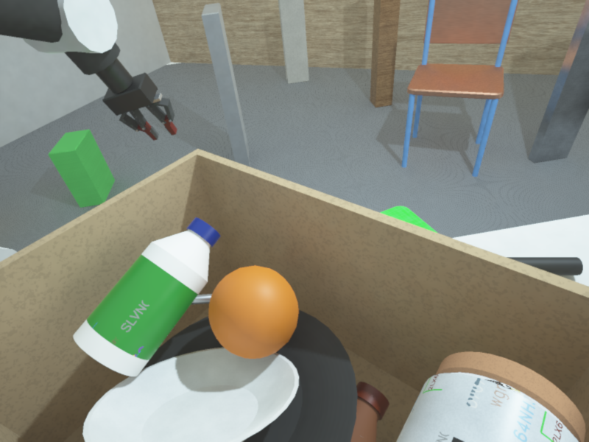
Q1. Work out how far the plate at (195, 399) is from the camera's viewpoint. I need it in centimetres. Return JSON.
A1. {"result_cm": 29.3}

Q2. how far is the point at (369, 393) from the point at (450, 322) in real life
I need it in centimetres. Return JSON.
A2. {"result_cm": 8.9}

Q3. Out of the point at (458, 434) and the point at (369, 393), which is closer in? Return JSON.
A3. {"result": "point at (458, 434)"}

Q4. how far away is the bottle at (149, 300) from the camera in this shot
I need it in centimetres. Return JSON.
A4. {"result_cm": 28.7}

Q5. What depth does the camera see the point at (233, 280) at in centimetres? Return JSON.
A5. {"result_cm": 29.9}

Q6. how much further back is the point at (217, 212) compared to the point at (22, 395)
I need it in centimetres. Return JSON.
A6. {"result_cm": 11.5}

